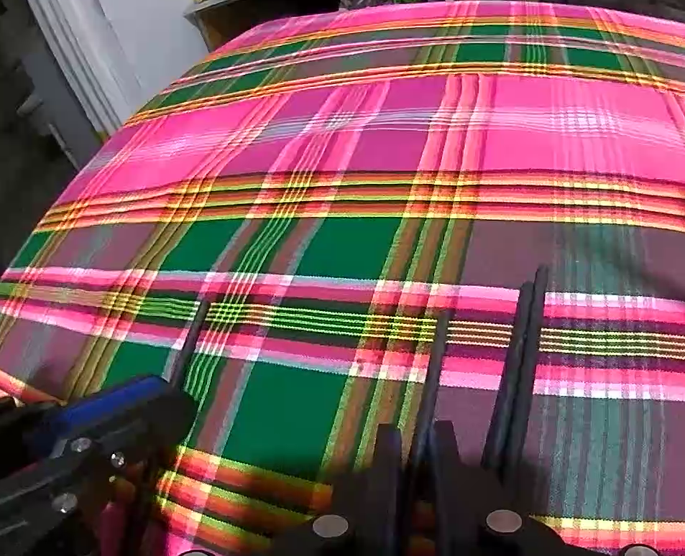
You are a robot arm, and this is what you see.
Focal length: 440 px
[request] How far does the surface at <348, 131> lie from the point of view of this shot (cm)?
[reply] 24.4 centimetres
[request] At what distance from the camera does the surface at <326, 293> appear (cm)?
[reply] 16.9 centimetres
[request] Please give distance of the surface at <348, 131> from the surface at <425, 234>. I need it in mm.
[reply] 101 millimetres
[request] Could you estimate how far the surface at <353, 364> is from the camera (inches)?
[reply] 5.7 inches
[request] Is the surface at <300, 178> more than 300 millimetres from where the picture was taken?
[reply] no
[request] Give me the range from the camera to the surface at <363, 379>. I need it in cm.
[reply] 14.0 centimetres
